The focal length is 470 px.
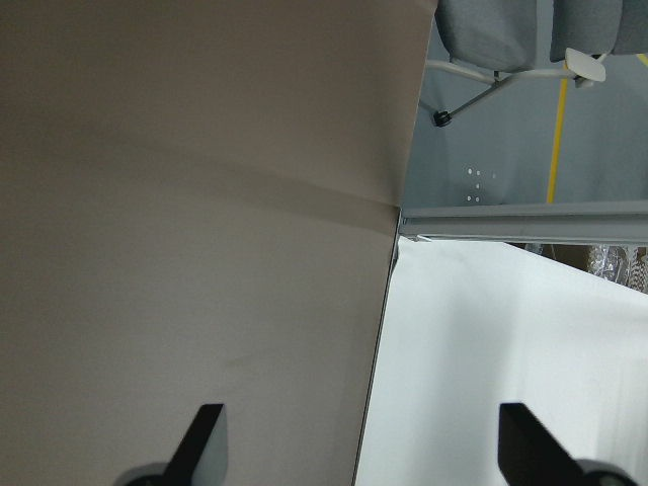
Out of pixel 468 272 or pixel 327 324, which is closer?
pixel 327 324

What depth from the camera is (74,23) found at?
13.46 inches

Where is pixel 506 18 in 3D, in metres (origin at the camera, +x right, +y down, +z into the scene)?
(0.421, -0.517, 1.085)

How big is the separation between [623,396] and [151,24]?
96.9 centimetres

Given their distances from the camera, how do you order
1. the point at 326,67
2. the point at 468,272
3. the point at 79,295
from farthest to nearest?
the point at 468,272 → the point at 326,67 → the point at 79,295

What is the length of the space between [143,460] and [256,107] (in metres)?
0.33

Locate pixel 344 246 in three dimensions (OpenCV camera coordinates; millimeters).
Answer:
(20, 5, 491)

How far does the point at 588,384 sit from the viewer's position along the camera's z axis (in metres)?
0.79

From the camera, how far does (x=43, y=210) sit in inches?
13.41

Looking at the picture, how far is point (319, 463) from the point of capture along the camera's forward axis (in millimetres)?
502

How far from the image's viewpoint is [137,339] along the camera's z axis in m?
0.39

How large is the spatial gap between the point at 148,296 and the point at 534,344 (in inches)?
22.20

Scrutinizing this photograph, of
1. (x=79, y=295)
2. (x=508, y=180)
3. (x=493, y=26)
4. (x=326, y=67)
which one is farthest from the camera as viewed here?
(x=508, y=180)

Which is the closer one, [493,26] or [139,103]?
[139,103]

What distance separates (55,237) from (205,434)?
0.952ft

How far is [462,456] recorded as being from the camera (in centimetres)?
62.3

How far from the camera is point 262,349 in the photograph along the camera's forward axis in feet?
1.49

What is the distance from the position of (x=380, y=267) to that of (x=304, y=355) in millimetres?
127

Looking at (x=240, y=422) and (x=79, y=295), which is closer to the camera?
(x=79, y=295)

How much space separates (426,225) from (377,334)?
135 millimetres

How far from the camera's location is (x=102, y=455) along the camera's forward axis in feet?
1.25

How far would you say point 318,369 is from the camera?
0.49 metres

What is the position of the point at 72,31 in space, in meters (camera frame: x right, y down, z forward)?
(-0.185, -0.153, 0.341)
